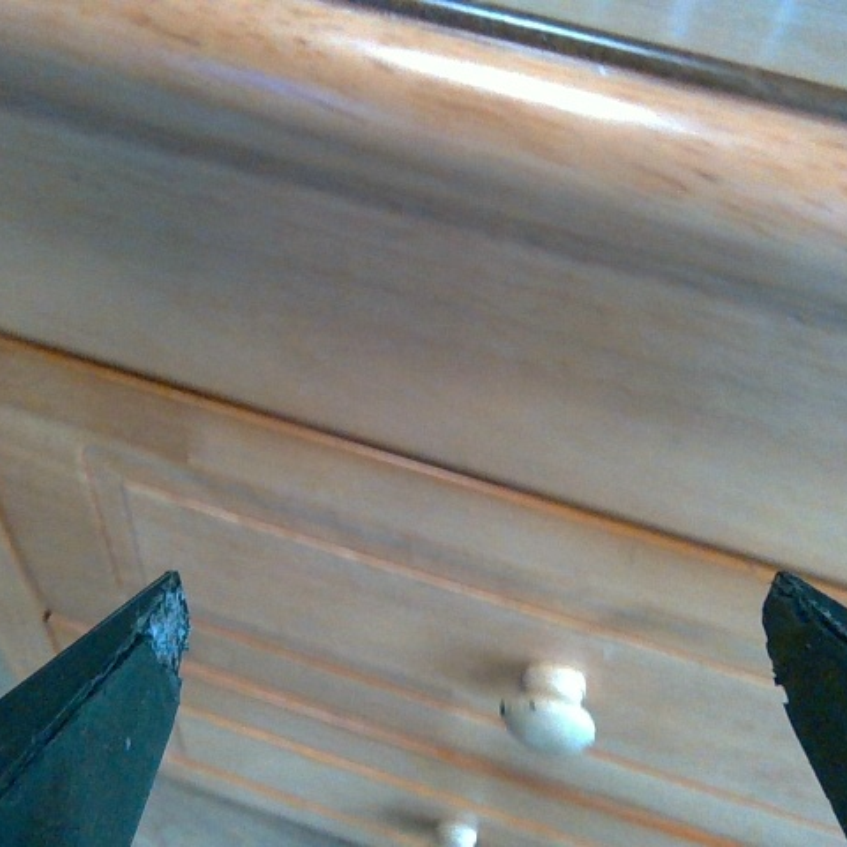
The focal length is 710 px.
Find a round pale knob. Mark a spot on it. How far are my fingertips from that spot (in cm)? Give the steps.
Where the fingertips would meet: at (461, 590), depth ≈ 10.0 cm
Round pale knob: at (549, 719), depth ≈ 19.3 cm
Ahead = object depth − fingertip depth = 19.3 − 10.0 = 9.3 cm
Right of the fingertips ≈ 3.1 cm
Down from the fingertips ≈ 5.7 cm
Distance = √(ahead² + right² + down²) = √(9.3² + 3.1² + 5.7²) = 11.3 cm
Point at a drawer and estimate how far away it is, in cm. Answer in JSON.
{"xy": [403, 583], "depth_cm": 18.4}
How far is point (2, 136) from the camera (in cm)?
12.5
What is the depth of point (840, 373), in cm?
11.2
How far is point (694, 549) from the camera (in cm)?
15.1
